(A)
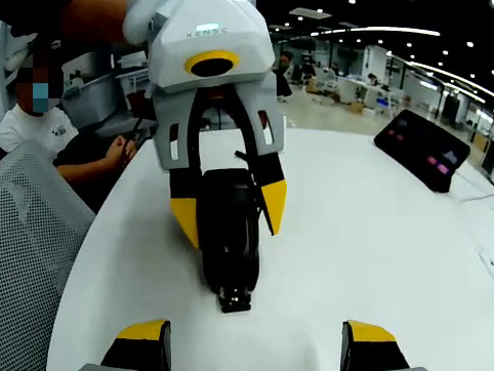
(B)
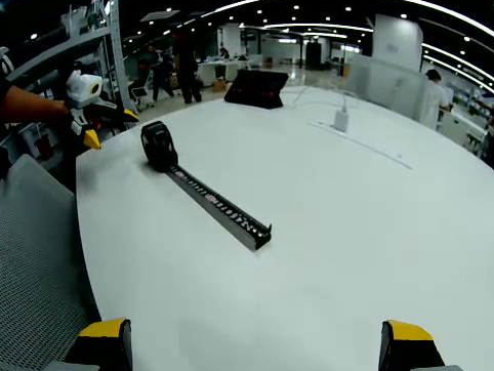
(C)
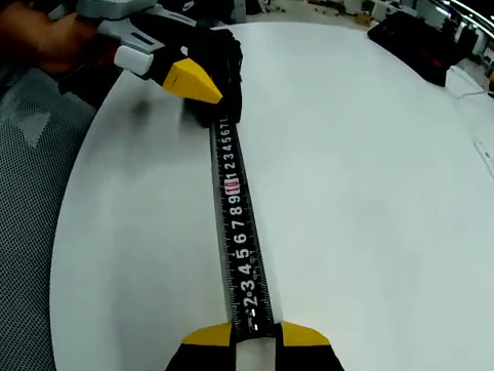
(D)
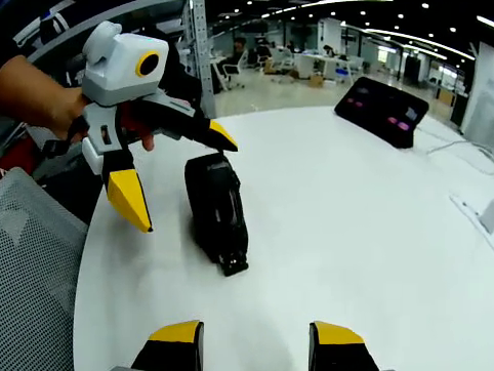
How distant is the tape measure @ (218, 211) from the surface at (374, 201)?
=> Approximately 20.6 cm.
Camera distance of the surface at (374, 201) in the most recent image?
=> Approximately 25.4 cm.
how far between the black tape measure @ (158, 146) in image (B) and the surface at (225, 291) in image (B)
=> Approximately 28.5 cm.
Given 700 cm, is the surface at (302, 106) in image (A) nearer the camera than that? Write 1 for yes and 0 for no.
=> 1
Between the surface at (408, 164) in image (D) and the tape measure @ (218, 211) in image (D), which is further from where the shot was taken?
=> The surface at (408, 164) in image (D).
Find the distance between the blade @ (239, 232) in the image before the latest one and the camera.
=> Approximately 12.7 cm.
